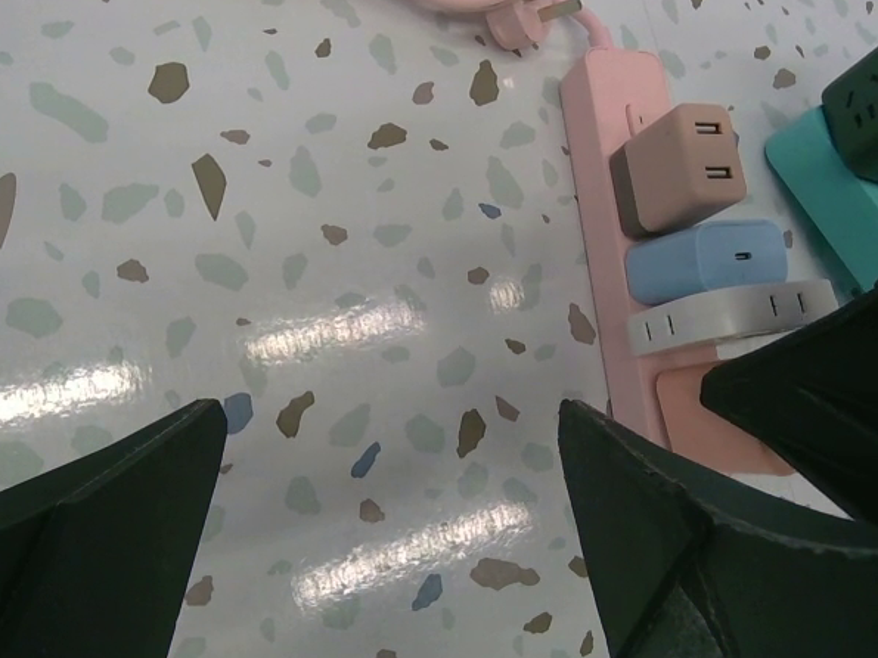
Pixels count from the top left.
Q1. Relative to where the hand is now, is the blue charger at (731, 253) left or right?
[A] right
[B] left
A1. [A]

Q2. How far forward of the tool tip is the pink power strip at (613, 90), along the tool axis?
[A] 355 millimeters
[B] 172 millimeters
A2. [B]

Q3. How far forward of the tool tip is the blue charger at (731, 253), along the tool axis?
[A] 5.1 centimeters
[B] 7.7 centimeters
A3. [B]

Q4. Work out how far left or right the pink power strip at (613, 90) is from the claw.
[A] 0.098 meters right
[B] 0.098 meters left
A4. [A]

